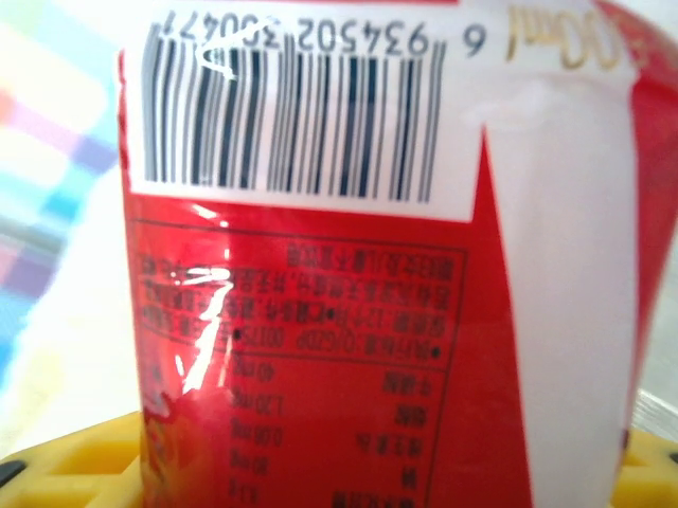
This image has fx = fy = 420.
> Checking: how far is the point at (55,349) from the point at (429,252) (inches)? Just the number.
16.0
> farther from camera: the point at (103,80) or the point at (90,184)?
point at (90,184)
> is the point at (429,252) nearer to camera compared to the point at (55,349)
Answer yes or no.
Yes.
